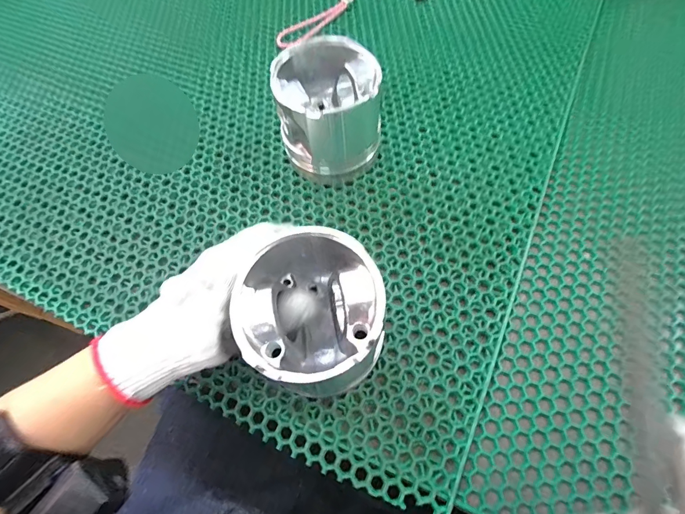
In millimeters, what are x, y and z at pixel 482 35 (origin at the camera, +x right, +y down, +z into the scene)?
(172, -271, 450)

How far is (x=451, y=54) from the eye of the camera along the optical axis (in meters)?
0.432

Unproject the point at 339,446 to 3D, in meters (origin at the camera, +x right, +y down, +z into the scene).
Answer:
(-0.002, 0.134, 0.259)

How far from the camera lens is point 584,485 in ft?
0.800

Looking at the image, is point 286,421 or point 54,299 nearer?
point 286,421

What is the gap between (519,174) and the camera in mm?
353

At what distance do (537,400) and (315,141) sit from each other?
27.3cm

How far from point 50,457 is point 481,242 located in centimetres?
33.6

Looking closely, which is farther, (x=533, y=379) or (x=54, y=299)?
(x=54, y=299)

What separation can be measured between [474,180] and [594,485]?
0.827 ft

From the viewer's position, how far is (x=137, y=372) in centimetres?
21.8

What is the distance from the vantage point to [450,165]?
361 millimetres

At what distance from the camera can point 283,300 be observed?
242 millimetres

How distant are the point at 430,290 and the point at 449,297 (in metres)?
0.016

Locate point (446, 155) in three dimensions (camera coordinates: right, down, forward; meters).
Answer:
(0.105, -0.102, 0.368)

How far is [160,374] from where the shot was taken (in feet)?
0.731

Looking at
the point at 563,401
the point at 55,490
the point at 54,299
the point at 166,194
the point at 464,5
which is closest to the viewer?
the point at 55,490

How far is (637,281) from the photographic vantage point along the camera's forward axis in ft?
0.983

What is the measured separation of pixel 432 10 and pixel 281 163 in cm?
30.1

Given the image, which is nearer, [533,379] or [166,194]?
[533,379]

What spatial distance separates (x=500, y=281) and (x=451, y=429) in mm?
123

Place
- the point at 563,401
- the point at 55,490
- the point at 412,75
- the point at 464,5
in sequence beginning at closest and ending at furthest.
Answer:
the point at 55,490 < the point at 563,401 < the point at 412,75 < the point at 464,5

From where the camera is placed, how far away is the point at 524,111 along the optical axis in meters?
0.388
